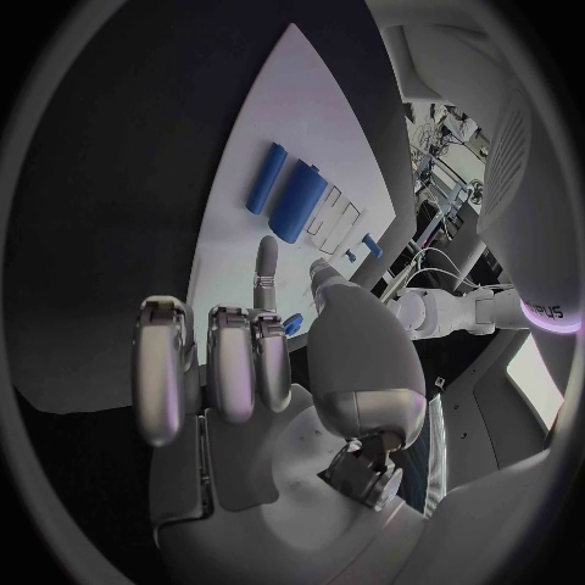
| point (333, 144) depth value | 14cm |
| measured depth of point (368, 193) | 22cm |
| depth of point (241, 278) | 19cm |
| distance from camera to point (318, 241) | 21cm |
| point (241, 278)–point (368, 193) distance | 22cm |
